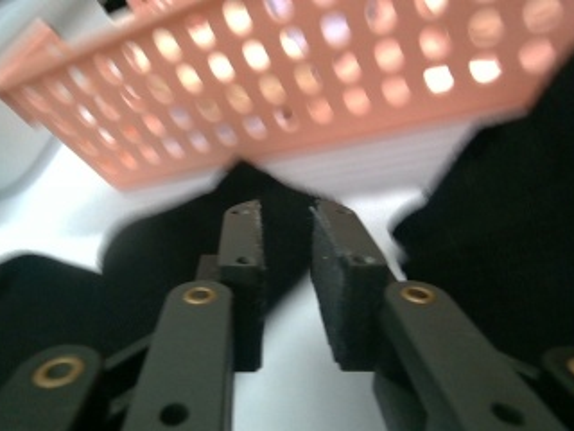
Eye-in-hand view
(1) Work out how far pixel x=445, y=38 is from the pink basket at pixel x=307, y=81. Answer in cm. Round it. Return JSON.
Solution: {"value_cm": 5}
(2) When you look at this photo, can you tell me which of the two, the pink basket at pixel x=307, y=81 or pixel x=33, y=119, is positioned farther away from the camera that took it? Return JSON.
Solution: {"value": "pixel x=33, y=119"}
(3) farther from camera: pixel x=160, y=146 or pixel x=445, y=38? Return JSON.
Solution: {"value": "pixel x=160, y=146"}
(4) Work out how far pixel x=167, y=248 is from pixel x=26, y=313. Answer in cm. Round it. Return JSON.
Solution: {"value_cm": 8}
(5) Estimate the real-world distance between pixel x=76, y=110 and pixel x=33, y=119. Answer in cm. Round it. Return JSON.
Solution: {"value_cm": 3}
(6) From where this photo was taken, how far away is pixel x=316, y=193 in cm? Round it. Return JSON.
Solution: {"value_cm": 16}
